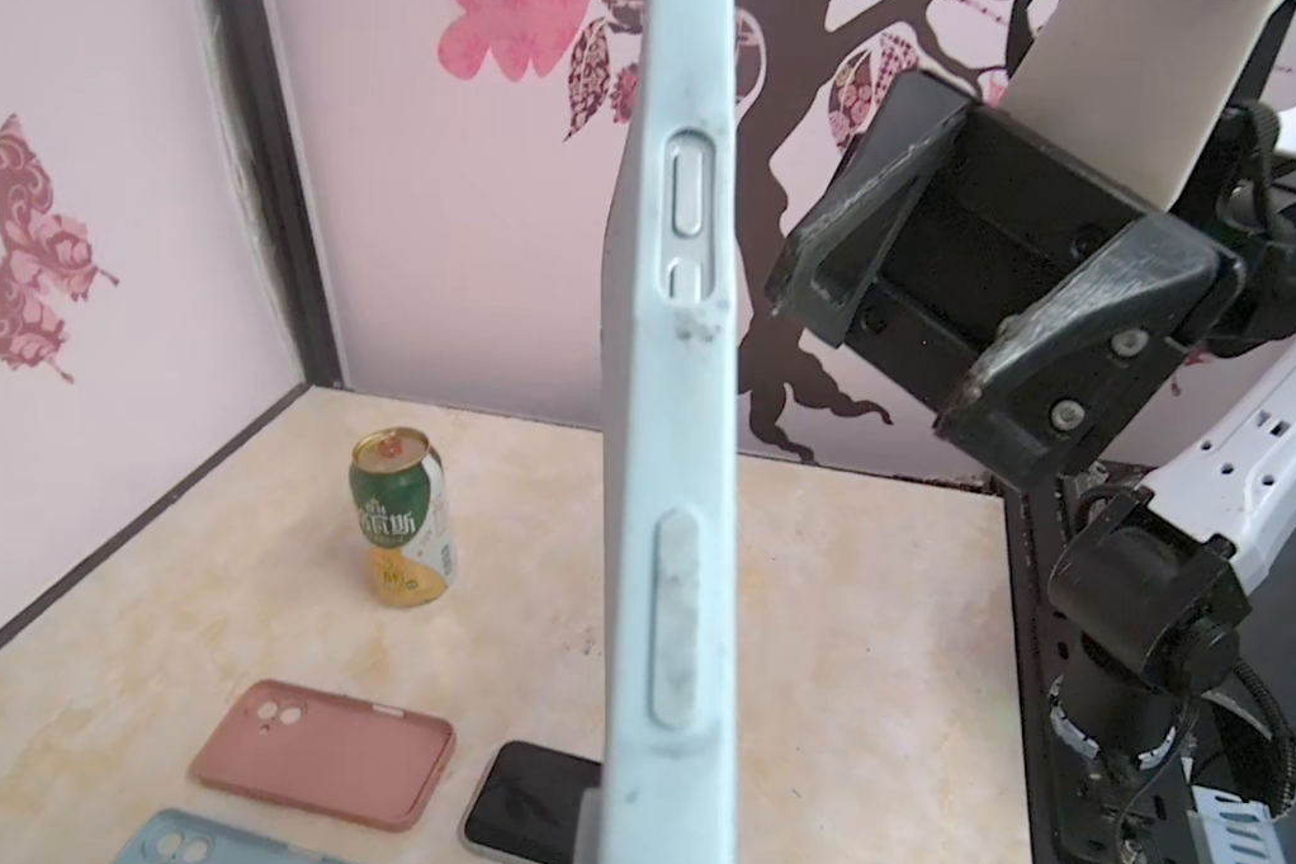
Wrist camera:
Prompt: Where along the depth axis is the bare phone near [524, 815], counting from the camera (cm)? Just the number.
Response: 49

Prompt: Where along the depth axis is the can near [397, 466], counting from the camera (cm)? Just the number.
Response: 59

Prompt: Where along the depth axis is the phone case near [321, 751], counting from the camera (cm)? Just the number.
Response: 54

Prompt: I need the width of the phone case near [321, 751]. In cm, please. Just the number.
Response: 7

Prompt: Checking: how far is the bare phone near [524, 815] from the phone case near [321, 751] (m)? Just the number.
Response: 0.14

